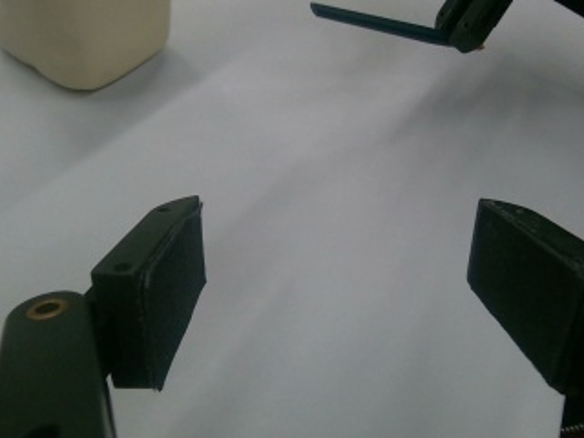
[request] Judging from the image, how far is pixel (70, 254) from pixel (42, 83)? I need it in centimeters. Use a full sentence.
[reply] Pixel (70, 254) and pixel (42, 83) are 10.7 cm apart.
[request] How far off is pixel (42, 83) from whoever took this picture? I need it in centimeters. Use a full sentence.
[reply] Seen from the camera, pixel (42, 83) lies at a depth of 21.8 cm.
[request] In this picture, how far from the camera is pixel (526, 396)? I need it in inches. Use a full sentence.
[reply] The distance between the lens and pixel (526, 396) is 7.8 in.
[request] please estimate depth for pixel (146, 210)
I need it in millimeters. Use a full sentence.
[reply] The camera is separated from pixel (146, 210) by 197 mm.
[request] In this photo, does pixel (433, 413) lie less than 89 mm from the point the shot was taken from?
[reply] No.
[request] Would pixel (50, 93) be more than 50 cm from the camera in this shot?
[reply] No.
